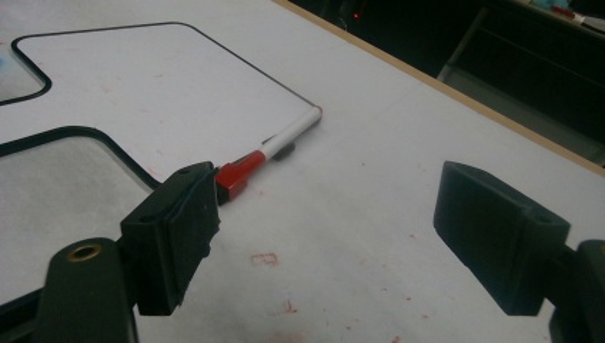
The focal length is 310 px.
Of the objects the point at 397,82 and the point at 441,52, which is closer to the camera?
the point at 397,82

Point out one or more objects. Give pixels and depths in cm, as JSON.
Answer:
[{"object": "marker", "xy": [290, 135], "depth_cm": 23.5}]

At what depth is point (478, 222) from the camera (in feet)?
0.269

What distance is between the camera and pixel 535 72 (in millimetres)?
1342

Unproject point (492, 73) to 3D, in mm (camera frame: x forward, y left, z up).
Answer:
(1438, -892, 455)

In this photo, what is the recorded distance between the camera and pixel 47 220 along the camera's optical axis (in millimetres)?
147

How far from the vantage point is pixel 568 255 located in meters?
0.066

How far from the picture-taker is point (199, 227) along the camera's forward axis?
8.5 cm

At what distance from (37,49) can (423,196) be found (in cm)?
31.5

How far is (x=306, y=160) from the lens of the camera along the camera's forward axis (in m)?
0.231

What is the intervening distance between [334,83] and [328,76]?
15 mm

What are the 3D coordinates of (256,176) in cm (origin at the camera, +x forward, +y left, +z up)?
(20.5, 3.0, -0.3)

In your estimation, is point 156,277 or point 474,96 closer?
point 156,277

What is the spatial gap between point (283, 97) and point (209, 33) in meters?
0.139

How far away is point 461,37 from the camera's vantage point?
145.9 centimetres

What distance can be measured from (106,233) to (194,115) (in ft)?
0.352

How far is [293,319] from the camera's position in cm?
14.5

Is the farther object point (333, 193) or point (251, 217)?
point (333, 193)
